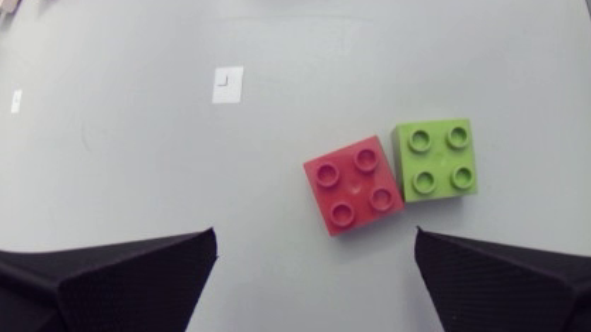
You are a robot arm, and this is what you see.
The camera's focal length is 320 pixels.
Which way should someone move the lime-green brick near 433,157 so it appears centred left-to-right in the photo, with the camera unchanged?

left

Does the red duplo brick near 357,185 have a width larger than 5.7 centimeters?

no

